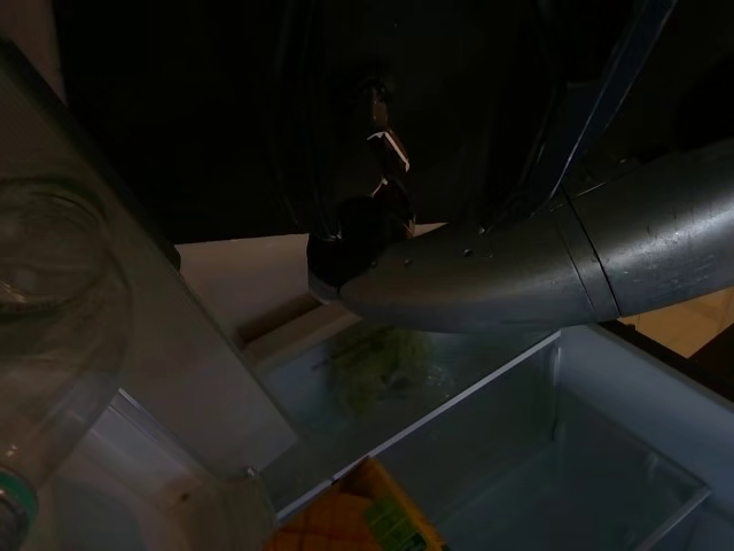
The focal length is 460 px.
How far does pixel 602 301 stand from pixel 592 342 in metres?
0.33

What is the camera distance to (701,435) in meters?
0.46

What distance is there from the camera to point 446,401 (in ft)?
1.79

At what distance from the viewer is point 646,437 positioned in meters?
0.52

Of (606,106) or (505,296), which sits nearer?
(606,106)

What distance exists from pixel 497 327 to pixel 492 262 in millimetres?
46

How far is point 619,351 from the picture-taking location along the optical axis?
0.52 metres

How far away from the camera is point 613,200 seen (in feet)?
0.77

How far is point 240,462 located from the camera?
357 mm

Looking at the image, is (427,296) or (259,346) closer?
(427,296)

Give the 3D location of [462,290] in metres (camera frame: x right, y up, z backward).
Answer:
(0.059, -0.005, -0.281)

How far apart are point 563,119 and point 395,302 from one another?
0.800 ft

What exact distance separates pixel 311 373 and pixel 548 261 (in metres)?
0.44

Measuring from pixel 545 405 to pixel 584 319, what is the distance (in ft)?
1.39

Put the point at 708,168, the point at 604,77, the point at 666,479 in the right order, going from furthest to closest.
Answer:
the point at 666,479
the point at 708,168
the point at 604,77

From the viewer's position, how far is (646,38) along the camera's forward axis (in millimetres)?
63

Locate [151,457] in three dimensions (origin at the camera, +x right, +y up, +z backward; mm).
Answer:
(-148, -120, -311)

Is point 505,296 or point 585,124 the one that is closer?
point 585,124

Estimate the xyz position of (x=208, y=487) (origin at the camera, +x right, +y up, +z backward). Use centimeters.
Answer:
(-12.5, -16.0, -35.5)

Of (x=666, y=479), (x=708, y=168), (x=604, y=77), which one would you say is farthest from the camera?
(x=666, y=479)

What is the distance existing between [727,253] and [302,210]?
0.23 metres

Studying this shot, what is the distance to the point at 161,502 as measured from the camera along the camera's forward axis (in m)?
0.33

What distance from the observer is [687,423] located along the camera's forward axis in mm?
469
